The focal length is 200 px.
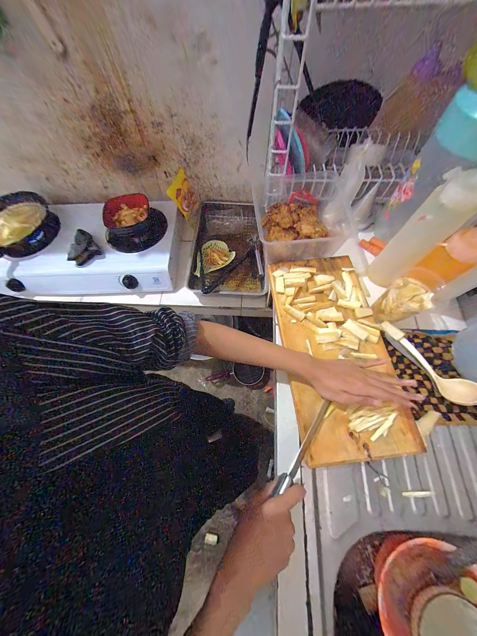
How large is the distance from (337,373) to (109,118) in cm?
88.0

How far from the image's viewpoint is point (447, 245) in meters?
0.331

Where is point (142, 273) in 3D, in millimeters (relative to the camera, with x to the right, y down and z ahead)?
(-334, -154, 704)

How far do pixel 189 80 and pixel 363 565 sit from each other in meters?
1.113

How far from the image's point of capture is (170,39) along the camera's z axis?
0.340 meters

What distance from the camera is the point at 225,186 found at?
0.775 m

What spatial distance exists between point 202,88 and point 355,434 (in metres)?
0.892

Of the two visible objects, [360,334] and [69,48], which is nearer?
[360,334]

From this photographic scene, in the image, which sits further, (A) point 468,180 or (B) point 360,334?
(B) point 360,334

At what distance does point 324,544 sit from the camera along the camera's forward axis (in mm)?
312

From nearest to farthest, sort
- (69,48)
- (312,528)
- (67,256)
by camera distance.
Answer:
(312,528) → (69,48) → (67,256)

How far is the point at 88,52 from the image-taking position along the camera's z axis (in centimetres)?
42.8

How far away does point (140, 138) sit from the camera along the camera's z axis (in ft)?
1.992

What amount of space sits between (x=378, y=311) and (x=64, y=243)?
995 millimetres

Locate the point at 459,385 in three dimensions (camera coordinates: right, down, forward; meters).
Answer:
(0.389, 0.119, 0.355)

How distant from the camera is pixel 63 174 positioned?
0.738 m

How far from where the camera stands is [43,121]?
600 millimetres

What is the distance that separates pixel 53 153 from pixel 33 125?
7.1cm

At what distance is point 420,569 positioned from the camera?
1.127ft

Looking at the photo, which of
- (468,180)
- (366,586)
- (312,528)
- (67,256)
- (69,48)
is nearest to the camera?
(468,180)

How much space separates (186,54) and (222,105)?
1.007 feet

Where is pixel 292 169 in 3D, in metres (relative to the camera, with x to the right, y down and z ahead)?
(0.124, -0.345, 0.468)

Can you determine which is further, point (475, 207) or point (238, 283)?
point (238, 283)
